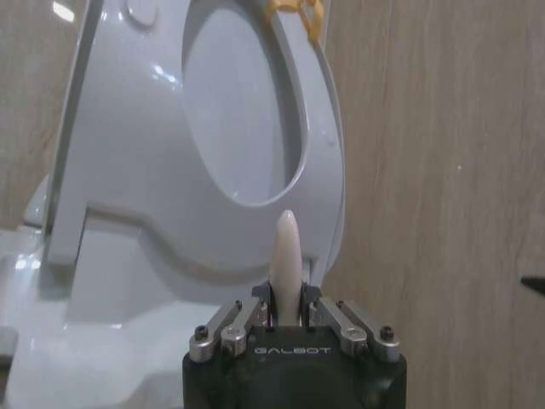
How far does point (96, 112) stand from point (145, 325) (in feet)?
0.569

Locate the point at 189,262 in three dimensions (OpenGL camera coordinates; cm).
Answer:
(-10.8, -5.0, -34.6)

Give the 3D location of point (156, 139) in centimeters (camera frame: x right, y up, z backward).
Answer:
(-12.6, 5.5, -29.1)

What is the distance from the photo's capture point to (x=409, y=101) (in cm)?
73.2

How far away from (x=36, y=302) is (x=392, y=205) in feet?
2.301

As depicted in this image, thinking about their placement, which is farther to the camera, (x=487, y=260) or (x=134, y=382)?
(x=487, y=260)

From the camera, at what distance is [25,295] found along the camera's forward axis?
0.791 feet

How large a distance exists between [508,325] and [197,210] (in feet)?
1.841

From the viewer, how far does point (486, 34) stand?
615mm

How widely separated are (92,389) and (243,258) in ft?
0.636

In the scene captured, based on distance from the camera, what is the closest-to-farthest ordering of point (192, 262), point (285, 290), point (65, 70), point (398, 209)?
point (285, 290)
point (192, 262)
point (65, 70)
point (398, 209)

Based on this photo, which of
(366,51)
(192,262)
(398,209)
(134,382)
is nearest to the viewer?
(134,382)

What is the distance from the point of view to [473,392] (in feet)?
1.688

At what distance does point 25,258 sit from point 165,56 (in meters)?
0.201

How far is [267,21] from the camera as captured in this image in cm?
49.5

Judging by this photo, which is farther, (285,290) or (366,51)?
(366,51)

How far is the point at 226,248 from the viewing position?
360 mm

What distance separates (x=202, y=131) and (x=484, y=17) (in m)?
0.665

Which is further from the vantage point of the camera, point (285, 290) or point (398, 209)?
point (398, 209)

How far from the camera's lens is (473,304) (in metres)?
0.544

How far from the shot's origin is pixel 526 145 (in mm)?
524

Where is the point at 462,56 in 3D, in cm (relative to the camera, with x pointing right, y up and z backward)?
(43.7, 26.8, -64.6)

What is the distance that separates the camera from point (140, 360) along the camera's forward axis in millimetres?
273
